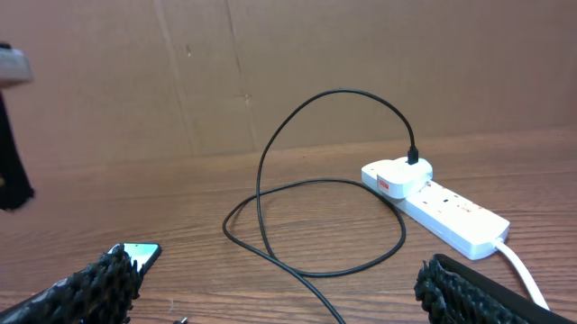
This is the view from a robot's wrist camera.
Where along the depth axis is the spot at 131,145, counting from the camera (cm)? Somewhere near 69.5 centimetres.
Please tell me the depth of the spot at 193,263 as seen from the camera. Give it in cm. About 36.5 centimetres from the camera.
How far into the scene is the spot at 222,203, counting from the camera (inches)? 18.8 inches from the camera.
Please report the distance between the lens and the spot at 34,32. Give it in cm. I'd say 60.9 centimetres.
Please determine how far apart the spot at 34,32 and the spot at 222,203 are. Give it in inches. Roughly 22.0 inches in a straight line.
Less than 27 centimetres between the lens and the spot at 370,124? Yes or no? No
